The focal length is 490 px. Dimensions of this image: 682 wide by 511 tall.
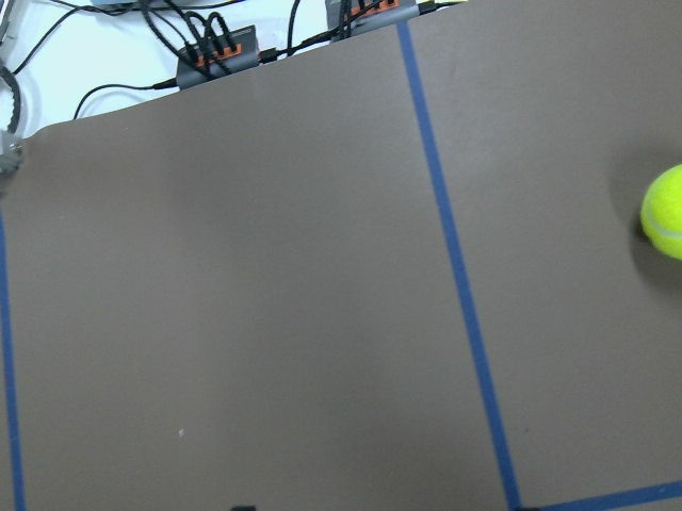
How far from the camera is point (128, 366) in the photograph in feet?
1.358

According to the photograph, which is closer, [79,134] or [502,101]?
[502,101]

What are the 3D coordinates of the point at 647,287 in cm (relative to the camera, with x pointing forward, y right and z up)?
(36.0, 22.5, -2.5)

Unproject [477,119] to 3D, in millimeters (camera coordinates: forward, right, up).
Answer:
(400, 111, 109)

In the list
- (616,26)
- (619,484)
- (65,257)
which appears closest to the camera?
(619,484)

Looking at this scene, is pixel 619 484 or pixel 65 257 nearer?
pixel 619 484

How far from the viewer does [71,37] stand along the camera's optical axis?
531 mm

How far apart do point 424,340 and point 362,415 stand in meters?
0.075

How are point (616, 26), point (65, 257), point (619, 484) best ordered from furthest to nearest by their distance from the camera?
point (65, 257)
point (616, 26)
point (619, 484)

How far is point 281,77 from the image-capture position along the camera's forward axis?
1.421 feet

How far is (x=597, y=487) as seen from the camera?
1.135 ft

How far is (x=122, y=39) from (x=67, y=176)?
0.170m

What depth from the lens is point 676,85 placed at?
0.379 m

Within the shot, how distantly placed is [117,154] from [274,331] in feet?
0.720

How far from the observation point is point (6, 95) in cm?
53.0

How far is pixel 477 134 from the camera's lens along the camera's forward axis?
1.305 feet

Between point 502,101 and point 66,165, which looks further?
point 66,165

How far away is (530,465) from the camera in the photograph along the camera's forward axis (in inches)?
13.97

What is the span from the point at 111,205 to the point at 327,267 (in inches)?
8.11

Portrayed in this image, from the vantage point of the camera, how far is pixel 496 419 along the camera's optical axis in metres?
0.363

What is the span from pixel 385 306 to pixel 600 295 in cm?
16.0

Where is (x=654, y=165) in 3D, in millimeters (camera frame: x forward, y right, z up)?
(372, 238, 67)

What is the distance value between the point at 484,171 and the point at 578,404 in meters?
0.187
